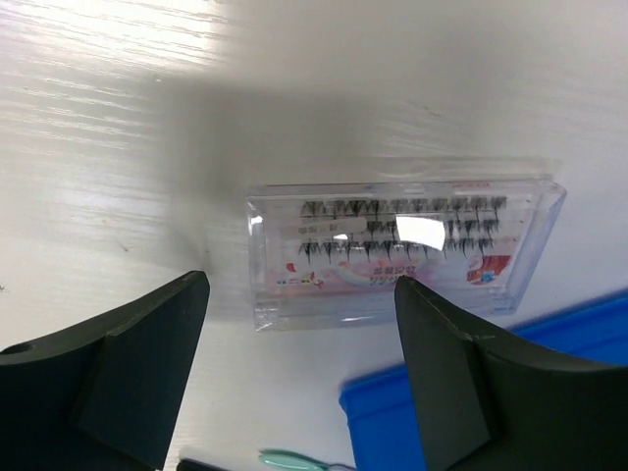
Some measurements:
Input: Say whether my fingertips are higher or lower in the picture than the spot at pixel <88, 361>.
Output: Higher
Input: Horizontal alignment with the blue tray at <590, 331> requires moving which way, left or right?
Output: Right
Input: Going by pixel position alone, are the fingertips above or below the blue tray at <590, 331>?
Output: Above
